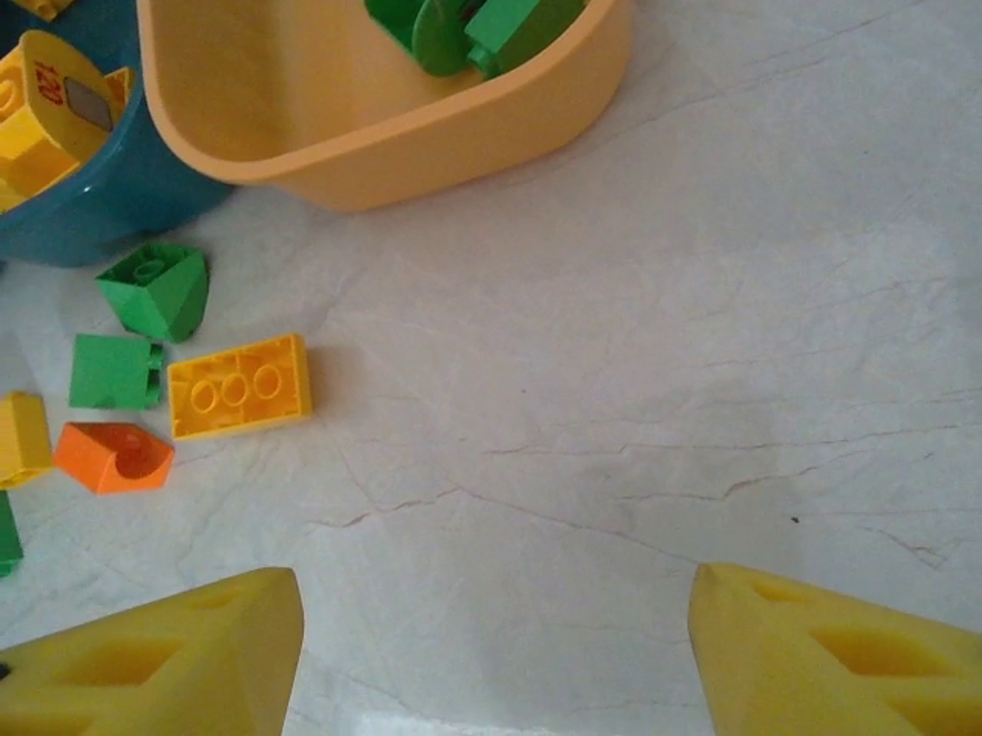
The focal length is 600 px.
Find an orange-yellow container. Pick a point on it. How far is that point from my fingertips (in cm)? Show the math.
Where the fingertips would meet: pixel (493, 597), depth ~ 9.3 cm
Orange-yellow container: pixel (295, 95), depth ~ 25.4 cm
Ahead = object depth - fingertip depth = 25.4 - 9.3 = 16.1 cm
Right of the fingertips ~ -8.1 cm
Down from the fingertips ~ -15.1 cm
Total distance = sqrt(ahead**2 + right**2 + down**2) = sqrt(16.1**2 + (-8.1)**2 + (-15.1)**2) = 23.5 cm
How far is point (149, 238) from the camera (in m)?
0.28
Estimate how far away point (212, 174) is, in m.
0.18
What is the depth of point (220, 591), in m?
0.08
